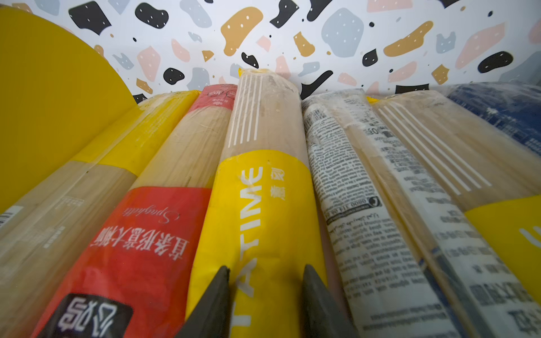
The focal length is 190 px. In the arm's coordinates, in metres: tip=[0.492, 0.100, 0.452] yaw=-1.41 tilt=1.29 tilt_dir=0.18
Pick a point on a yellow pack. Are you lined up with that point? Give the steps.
Yellow pack: pixel (257, 210)
Spot straight below the gripper: (264, 276)
Gap right in the image ≈ -0.002 m
Gap up in the image ≈ 0.023 m
Image right, in the arm's axes = (cos(yaw), sin(yaw)) = (cos(-1.41), sin(-1.41)) = (0.160, -0.987)
Image up, in the arm's axes = (-sin(yaw), cos(yaw)) = (0.987, 0.160)
Move = gap right · image right + gap up · image up = -0.002 · (0.160, -0.987) + 0.023 · (0.987, 0.160) = (0.022, 0.006) m
Goal = tip + move = (0.492, 0.100) + (0.022, 0.006) = (0.514, 0.106) m
Distance to move = √(0.022² + 0.006²) = 0.023 m
Lined up (within 0.02 m)? 0.023 ≥ 0.02, so no
